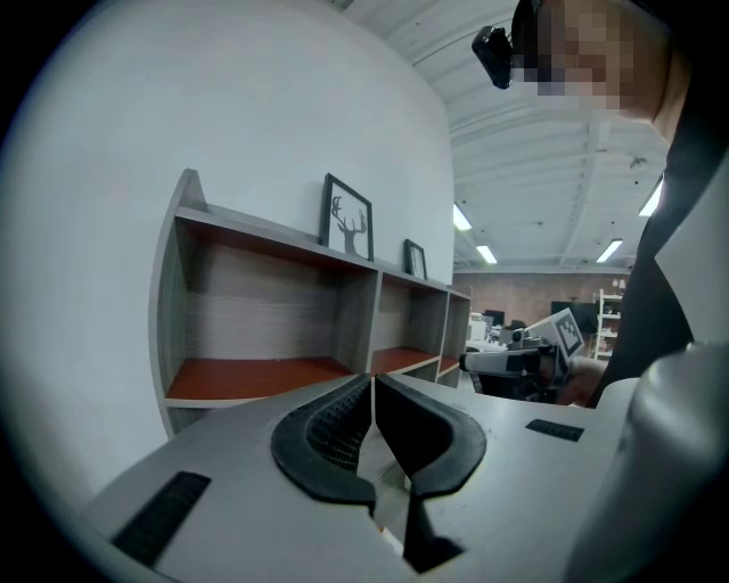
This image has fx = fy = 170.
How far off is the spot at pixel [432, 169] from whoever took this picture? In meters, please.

0.717 m

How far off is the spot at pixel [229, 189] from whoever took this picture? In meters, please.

0.237 m

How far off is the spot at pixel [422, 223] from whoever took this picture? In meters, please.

0.645 m

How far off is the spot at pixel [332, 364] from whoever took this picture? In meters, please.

0.344 m

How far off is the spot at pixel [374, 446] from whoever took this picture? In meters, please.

0.463 m

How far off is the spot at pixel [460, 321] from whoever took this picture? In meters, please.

0.700 m

